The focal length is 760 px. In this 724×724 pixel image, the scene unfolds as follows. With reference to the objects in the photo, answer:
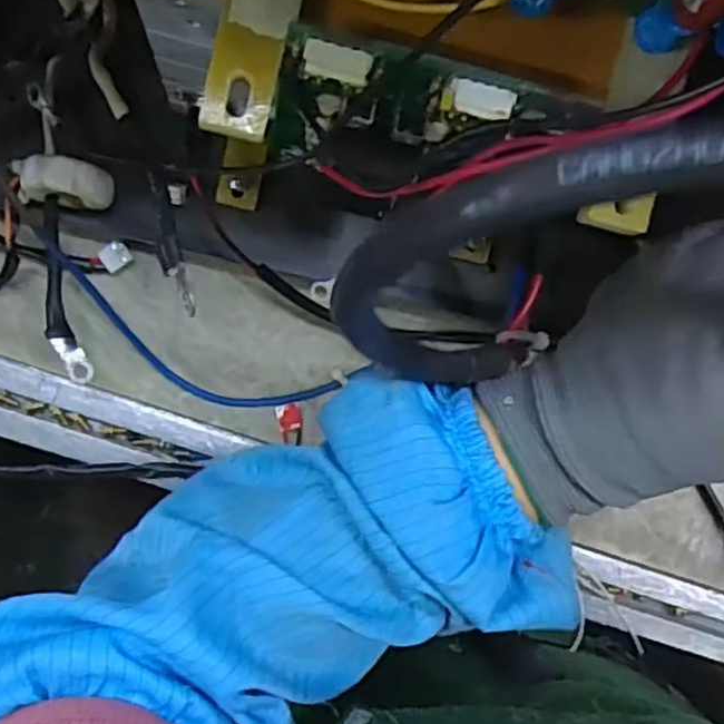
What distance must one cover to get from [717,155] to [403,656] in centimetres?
32.3

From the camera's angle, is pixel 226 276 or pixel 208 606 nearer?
pixel 208 606

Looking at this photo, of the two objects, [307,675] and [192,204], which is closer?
[307,675]

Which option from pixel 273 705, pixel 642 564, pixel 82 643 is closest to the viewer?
pixel 82 643

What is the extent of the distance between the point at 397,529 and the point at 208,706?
0.08m

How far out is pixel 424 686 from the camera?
14.35 inches

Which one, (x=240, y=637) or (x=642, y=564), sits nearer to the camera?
(x=240, y=637)

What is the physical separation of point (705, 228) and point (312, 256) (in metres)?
0.21

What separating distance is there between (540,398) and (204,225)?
209 mm

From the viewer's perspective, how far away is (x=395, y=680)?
377 mm

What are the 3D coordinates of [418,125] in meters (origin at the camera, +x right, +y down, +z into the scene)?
(0.019, -0.083, 0.269)

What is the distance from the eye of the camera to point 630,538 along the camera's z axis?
1.507 ft

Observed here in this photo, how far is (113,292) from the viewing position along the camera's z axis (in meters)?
0.39

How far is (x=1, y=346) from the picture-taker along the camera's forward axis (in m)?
0.40

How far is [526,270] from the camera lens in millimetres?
329

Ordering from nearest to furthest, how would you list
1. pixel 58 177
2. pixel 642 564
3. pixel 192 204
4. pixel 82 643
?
pixel 82 643 → pixel 58 177 → pixel 192 204 → pixel 642 564

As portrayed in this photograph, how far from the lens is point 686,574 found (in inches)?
18.41

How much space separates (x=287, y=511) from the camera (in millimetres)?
282

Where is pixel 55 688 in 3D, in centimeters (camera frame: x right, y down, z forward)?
(-9.6, 10.3, 23.3)

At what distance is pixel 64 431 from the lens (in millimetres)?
409

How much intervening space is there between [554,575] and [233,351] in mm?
215

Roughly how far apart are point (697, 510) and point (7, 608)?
15.28 inches

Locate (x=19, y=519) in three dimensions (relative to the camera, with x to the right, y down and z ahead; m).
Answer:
(-0.502, 0.231, 1.090)
